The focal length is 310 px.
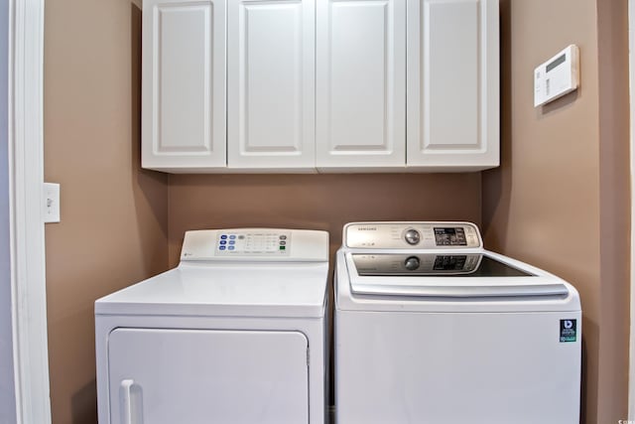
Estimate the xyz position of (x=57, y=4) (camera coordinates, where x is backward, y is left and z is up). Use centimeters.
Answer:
(-102, 84, 67)

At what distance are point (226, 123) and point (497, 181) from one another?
128 centimetres

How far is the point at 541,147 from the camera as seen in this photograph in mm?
1127

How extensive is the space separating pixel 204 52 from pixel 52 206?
0.85 meters

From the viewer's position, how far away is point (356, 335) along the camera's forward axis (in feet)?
2.87

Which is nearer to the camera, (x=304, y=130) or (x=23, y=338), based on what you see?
(x=23, y=338)

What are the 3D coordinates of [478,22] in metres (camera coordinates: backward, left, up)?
(-1.31, -0.67, 0.79)

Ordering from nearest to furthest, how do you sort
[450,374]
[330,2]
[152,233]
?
[450,374], [330,2], [152,233]

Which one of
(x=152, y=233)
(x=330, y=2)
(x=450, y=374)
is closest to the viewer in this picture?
(x=450, y=374)

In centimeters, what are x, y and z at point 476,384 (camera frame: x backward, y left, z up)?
(-86, -44, -47)

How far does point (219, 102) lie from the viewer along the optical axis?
138cm

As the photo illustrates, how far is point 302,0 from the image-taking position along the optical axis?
1344mm

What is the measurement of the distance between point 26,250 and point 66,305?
0.26 m

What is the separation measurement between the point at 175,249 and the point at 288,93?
3.50ft

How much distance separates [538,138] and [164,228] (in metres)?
1.78

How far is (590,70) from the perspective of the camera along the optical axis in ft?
2.92

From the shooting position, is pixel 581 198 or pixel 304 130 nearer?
pixel 581 198

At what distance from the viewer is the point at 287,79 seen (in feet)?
4.46

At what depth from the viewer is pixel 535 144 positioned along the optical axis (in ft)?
3.81

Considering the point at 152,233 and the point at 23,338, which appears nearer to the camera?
the point at 23,338

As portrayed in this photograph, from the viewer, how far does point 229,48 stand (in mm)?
1361

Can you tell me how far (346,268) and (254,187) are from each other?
2.70 ft

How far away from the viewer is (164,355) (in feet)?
3.00
